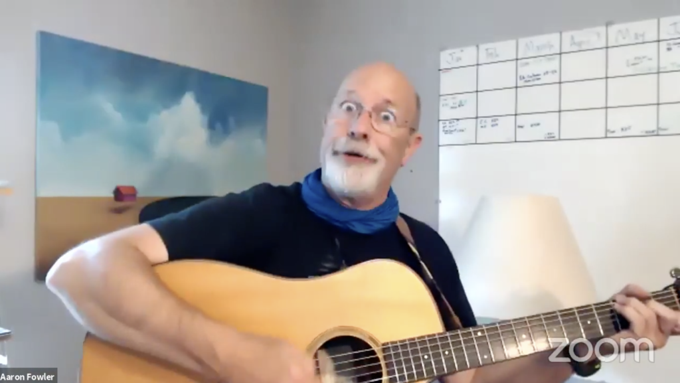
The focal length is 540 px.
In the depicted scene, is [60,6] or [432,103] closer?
[60,6]

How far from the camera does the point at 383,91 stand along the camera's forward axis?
113cm

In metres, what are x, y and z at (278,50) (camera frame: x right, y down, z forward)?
(-0.24, -0.55, 2.12)

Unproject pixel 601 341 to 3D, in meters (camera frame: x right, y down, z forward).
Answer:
(0.48, 0.28, 1.01)

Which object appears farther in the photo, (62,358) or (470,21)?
(470,21)

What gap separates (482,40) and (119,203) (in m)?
1.20

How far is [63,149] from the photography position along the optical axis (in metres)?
1.39

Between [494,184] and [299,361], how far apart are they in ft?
3.40

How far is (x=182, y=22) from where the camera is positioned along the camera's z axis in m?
1.75

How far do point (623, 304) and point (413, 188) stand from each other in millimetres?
940

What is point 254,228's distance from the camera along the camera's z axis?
1.03 meters

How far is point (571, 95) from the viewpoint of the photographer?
156 centimetres

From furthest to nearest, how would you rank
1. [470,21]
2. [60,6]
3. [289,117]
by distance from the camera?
[289,117] → [470,21] → [60,6]

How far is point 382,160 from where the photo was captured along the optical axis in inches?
43.8

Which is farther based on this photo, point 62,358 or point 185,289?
point 62,358

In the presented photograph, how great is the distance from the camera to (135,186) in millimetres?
1568

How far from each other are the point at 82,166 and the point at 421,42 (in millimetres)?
1133

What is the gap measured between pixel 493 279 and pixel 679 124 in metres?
0.65

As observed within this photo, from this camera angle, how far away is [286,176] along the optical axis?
2164mm

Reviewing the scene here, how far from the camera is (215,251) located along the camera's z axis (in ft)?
3.14

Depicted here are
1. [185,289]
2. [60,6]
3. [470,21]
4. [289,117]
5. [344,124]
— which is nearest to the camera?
[185,289]

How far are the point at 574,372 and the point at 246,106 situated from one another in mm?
1358

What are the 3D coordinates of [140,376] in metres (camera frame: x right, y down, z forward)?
(-0.31, 0.29, 0.85)
